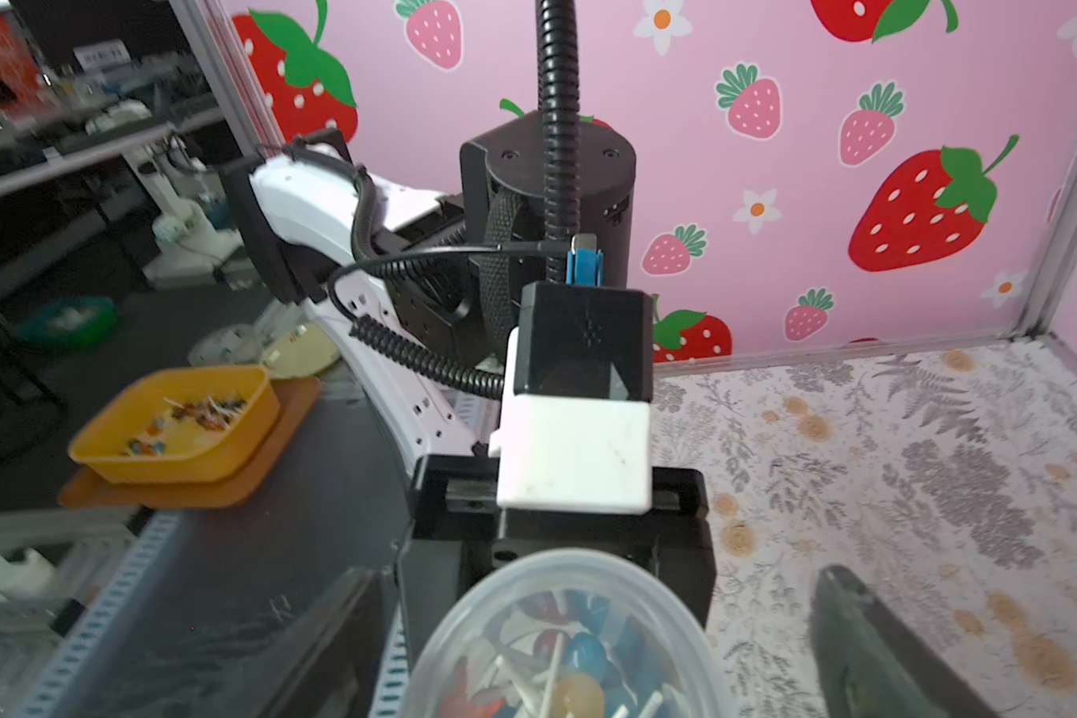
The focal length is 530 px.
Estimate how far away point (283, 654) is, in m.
0.073
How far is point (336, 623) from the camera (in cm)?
8.3
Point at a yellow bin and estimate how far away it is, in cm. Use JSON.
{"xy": [206, 454], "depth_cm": 68.6}
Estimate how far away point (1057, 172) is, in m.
0.685
